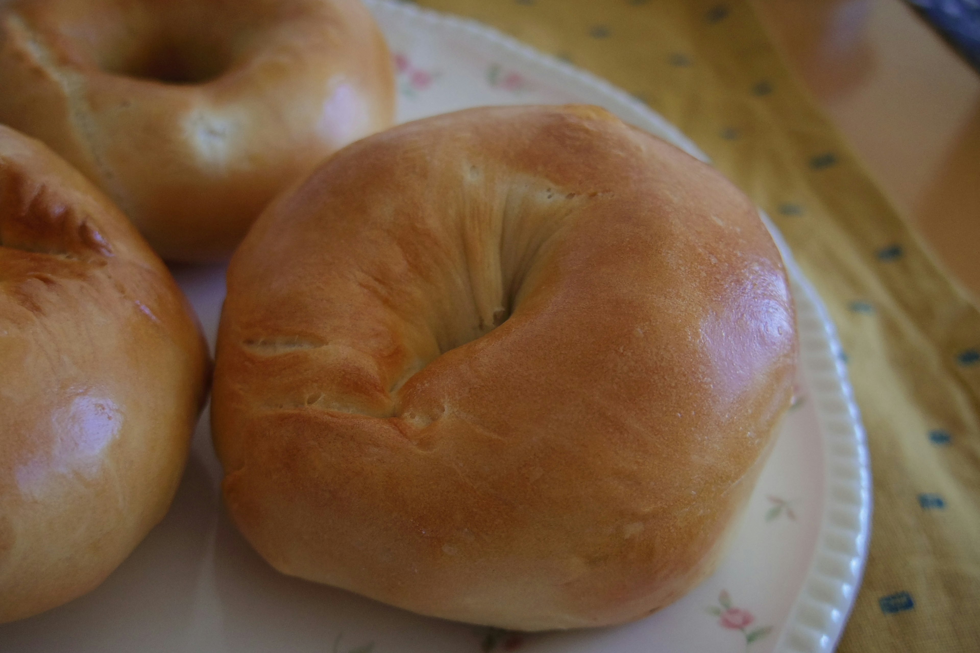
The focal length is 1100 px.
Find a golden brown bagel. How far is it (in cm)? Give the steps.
Pixel: (502, 369)
Opposite edges: (216, 420), (792, 318)
Span in the image = sqrt((792 - 216)^2 + (420 - 318)^2) = 585 px
True span ≈ 10.0 cm
Depth = focal length * true span / span in the image = 1100 * 10.0 / 585 = 18.8 cm
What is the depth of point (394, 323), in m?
0.198
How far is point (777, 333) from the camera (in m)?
0.192
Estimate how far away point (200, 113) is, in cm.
23.3
